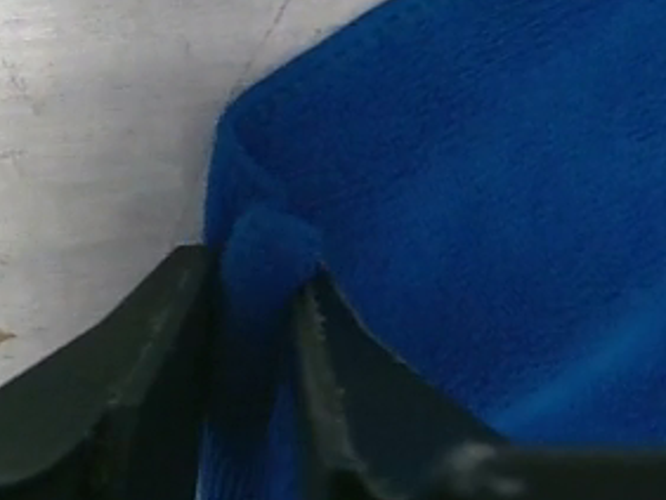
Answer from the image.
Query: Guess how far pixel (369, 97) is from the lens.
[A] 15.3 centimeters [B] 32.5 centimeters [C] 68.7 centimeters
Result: [A] 15.3 centimeters
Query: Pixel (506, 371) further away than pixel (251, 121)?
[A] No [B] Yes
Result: [B] Yes
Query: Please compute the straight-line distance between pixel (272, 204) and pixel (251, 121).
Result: 1.4 centimeters
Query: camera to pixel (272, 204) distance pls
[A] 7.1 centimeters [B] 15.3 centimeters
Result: [B] 15.3 centimeters
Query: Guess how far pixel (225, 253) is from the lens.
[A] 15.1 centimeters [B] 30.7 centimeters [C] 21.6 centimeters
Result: [A] 15.1 centimeters
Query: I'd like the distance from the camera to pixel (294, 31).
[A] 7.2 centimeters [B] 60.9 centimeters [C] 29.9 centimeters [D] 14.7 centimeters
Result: [D] 14.7 centimeters
